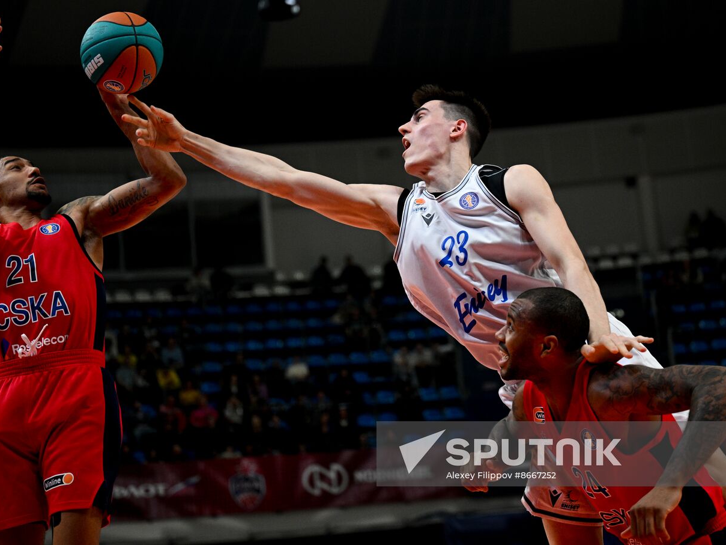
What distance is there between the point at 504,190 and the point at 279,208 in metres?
17.9

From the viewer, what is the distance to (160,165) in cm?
433

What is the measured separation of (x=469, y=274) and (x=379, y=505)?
8.33 m

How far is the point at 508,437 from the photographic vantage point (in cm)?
359

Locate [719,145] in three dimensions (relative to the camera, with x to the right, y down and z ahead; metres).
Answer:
(8.96, -3.19, 21.40)

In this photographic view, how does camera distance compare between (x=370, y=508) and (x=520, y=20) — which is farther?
(x=520, y=20)

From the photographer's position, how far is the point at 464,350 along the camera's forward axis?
1700 cm

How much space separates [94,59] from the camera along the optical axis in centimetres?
424

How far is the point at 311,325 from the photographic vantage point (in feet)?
56.1

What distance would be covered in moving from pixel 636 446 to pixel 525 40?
55.7 ft

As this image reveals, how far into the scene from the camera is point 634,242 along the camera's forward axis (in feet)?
69.8

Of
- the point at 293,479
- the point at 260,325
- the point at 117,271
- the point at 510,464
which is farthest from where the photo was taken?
the point at 117,271

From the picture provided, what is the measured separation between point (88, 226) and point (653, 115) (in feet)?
63.8

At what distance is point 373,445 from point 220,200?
33.3 ft

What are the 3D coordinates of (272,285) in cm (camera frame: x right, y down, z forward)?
(-217, 32, 2026)

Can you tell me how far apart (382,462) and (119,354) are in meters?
5.37

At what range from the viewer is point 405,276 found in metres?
4.05

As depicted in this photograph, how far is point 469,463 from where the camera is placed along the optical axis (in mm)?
3588

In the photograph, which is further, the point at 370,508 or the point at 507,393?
the point at 370,508

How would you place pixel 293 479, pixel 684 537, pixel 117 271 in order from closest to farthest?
pixel 684 537, pixel 293 479, pixel 117 271

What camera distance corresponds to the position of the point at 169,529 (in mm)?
10789

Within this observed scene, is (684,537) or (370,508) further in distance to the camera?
(370,508)

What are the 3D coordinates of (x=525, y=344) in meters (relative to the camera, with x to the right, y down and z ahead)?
(0.60, 0.26, 3.13)
